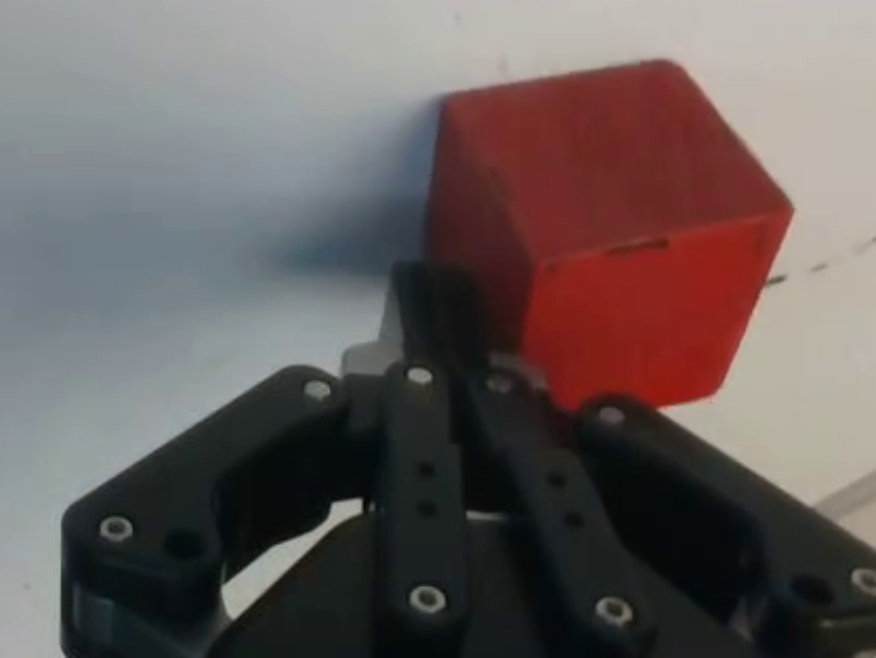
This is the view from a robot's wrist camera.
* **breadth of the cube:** 0.070 metres
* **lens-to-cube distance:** 0.220 metres
